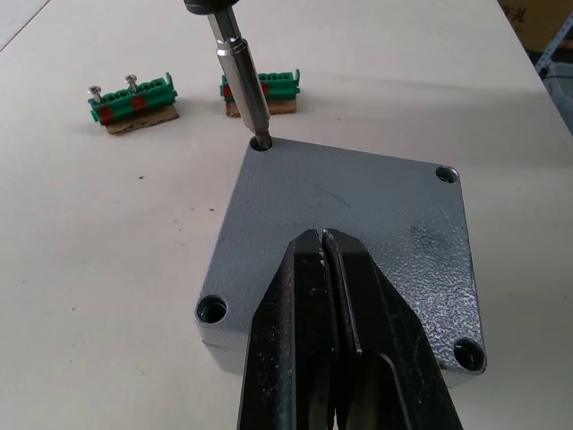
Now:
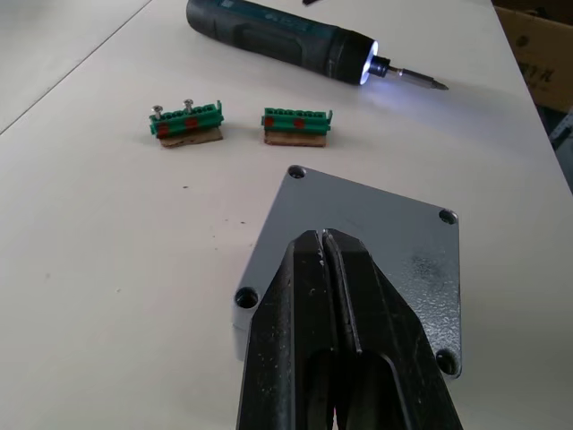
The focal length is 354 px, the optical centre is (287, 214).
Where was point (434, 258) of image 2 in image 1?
[436, 225]
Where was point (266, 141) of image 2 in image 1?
[228, 114]
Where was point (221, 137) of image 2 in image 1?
[177, 115]
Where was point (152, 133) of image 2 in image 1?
[95, 119]
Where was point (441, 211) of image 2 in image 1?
[438, 169]
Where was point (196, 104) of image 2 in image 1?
[141, 80]
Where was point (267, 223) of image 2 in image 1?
[228, 209]
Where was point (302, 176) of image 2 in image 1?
[265, 148]
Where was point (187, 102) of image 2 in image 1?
[130, 78]
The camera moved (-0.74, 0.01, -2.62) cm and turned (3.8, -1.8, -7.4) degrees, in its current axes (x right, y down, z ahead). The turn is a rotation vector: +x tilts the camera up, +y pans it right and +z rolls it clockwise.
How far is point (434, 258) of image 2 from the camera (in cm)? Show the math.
Same point in image 1: (436, 225)
Lens distortion: small
Corrected for the turn = (436, 225) rotated by (-3.8, 1.8, 7.4) degrees = (446, 269)
Disparity in x = 446 - 434 = 12 px
Pixels from centre = 446 - 287 = 159 px
Depth = (focal length · move right - pixels from centre · move ahead) / disparity = (354 · (-0.74) - 159 · (-2.62)) / 12 = (-261.96 - (-416.58)) / 12 = 154.62 / 12 = 12.9 cm
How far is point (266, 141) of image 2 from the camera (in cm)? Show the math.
Same point in image 1: (228, 114)
Lens distortion: small
Corrected for the turn = (228, 114) rotated by (-3.8, 1.8, 7.4) degrees = (252, 133)
Disparity in x = 252 - 266 = -14 px
Pixels from centre = 252 - 287 = -35 px
Depth = (focal length · move right - pixels from centre · move ahead) / disparity = (354 · (-0.74) - (-35) · (-2.62)) / (-14) = (-261.96 - 91.7) / (-14) = -353.66 / (-14) = 25.3 cm
